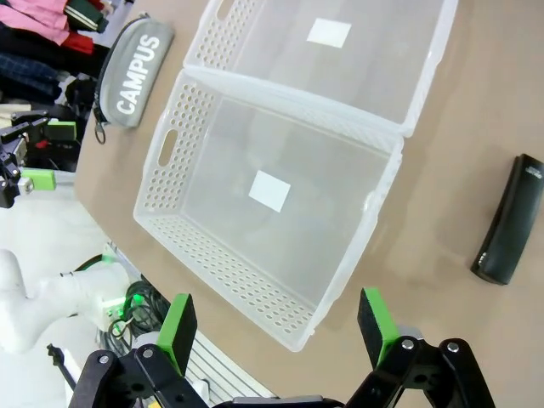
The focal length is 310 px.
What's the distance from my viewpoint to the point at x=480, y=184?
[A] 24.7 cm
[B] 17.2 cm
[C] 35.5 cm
A
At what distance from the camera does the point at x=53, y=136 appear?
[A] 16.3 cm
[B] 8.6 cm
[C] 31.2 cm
C
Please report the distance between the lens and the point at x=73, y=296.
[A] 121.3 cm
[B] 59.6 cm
B
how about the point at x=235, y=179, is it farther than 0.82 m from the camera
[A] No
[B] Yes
A
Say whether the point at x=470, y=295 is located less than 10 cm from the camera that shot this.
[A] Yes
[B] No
B
